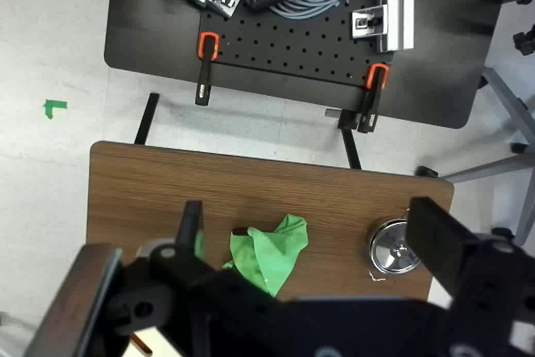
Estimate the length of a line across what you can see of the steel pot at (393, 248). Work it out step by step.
Physical size ≈ 10.1 cm
Edges: (382, 223), (400, 274)
Size in the image = √((400 - 382)² + (274 - 223)²) = 54 px
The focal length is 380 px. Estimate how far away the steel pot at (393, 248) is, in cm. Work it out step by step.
Distance from the camera = focal length · physical size / size in the image = 380 · 10.1 / 54 = 71.1 cm
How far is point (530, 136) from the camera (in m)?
1.194
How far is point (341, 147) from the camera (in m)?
1.410
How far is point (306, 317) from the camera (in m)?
0.088
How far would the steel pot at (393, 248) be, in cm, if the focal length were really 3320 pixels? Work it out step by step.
Distance from the camera = focal length · physical size / size in the image = 3320 · 10.1 / 54 = 621.0 cm
